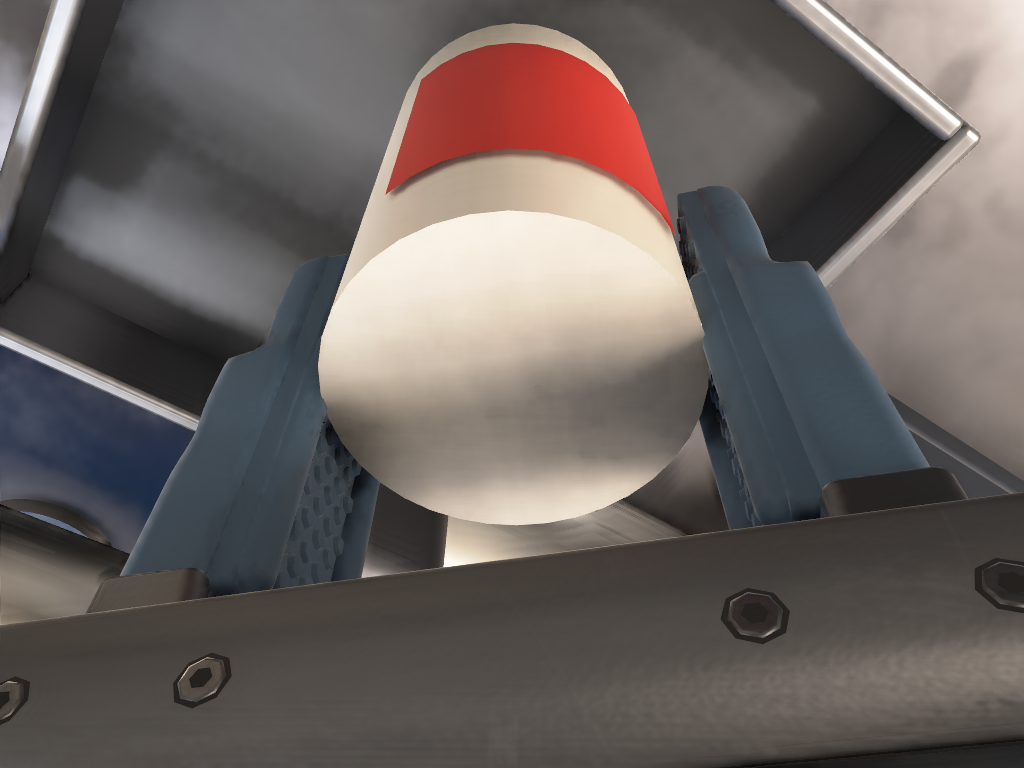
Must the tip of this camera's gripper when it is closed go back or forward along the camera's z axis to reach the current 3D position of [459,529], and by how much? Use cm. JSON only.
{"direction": "forward", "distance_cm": 6.5}

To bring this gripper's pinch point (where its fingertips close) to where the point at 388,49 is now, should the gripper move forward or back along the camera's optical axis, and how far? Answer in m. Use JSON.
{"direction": "forward", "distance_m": 0.043}

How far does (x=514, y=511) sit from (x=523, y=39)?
0.305 ft

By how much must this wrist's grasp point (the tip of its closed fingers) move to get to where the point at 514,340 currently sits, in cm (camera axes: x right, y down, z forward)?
(-0.2, 1.2, -4.3)

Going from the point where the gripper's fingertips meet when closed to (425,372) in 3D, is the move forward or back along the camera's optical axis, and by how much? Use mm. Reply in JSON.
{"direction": "back", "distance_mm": 40}

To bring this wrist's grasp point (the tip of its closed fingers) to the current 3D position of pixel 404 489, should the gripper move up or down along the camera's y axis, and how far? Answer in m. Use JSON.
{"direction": "down", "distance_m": 0.034}

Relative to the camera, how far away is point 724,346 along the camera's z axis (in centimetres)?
10.4

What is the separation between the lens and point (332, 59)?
19.7 cm

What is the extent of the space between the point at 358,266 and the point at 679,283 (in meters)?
0.041

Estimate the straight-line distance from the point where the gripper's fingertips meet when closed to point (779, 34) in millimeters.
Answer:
97

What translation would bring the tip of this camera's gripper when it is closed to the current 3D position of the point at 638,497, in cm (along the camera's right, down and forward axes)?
(4.3, 5.8, 14.2)

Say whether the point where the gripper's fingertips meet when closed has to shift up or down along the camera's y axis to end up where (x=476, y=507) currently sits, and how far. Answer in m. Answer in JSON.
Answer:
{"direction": "down", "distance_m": 0.037}

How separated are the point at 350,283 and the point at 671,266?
0.041 metres

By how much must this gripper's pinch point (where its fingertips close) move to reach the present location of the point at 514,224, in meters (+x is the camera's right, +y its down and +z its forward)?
(-0.002, -0.002, -0.053)

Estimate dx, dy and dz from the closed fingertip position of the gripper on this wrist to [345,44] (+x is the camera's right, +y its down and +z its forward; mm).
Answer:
(-41, -63, 42)

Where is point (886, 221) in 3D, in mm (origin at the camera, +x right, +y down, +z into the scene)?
(88, -38, 193)

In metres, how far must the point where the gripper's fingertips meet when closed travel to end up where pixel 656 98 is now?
0.079

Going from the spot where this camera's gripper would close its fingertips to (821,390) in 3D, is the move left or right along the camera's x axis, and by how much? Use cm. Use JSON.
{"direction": "right", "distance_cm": 3.3}

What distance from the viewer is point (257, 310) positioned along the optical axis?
0.785ft

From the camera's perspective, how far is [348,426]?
0.119m
